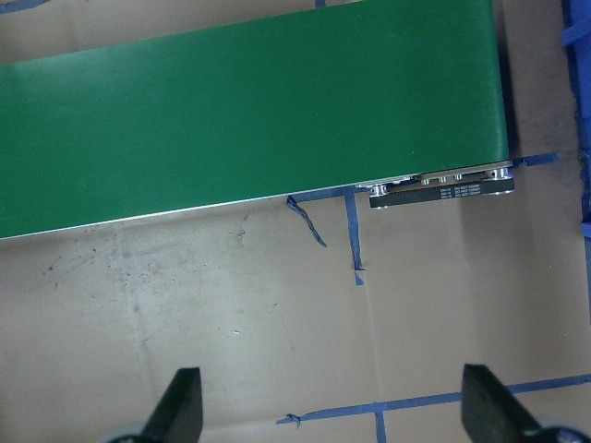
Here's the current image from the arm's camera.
Range to the point at (307, 304) in inches? Format: JSON
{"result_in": 18.0}
Which object, the point at (360, 101) or the point at (406, 295), has more distance to the camera? Format: JSON
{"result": "point at (406, 295)"}
distance camera the point at (508, 78)
Use inches. Format: JSON
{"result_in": 16.7}
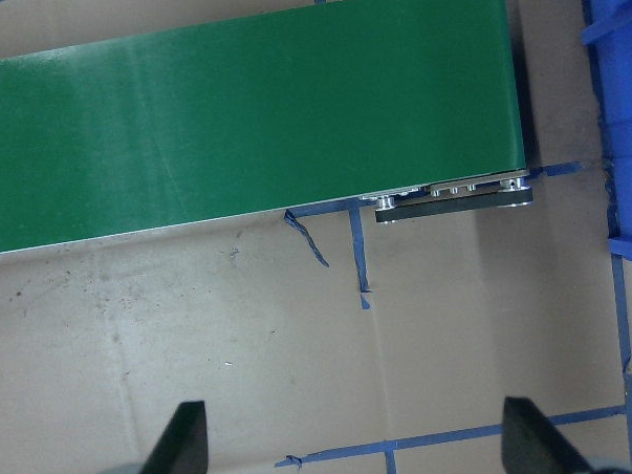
Range to the point at (213, 124) in inches? Format: JSON
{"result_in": 14.9}
Which object, the point at (150, 307) or the point at (371, 131), has more distance to the camera? Format: JSON
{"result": "point at (150, 307)"}
distance camera the point at (483, 112)
Use inches. Format: JSON
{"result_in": 14.6}
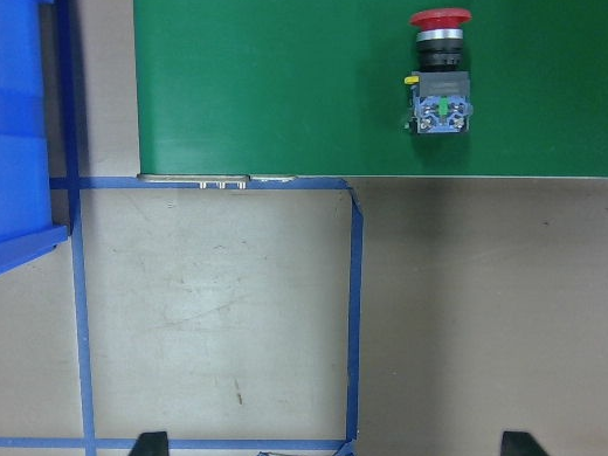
Range to the point at (48, 387) in inches? Format: JSON
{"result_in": 19.6}
Which object, the point at (74, 425) or the point at (515, 129), has more distance to the camera? Format: JSON
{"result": "point at (74, 425)"}
distance camera the point at (236, 101)
Use inches. Format: JSON
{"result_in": 15.2}
